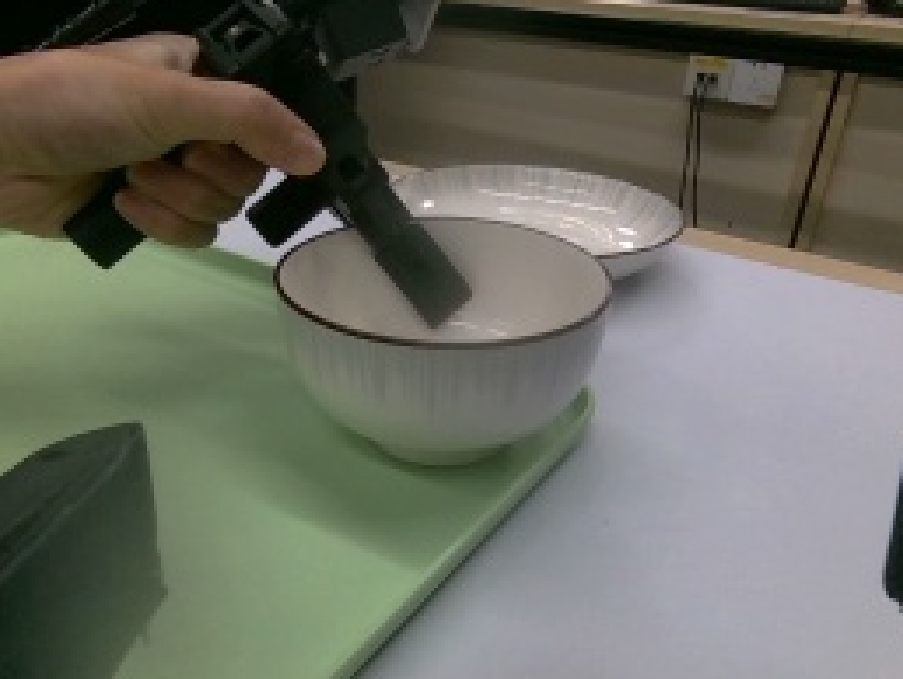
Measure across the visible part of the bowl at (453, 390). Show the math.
Actual size ≈ 9.9 cm
Edge pixels: (288, 343), (600, 343)
Apparent size = 600 - 288 = 312 px
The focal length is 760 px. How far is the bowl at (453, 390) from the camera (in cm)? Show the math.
Distance from the camera = focal length · actual size / apparent size = 760 · 9.9 / 312 = 24.1 cm
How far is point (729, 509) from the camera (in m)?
0.26
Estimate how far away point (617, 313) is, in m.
0.40
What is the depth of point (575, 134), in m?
1.64
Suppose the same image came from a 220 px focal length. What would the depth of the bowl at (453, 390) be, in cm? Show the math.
Distance from the camera = focal length · actual size / apparent size = 220 · 9.9 / 312 = 7.0 cm
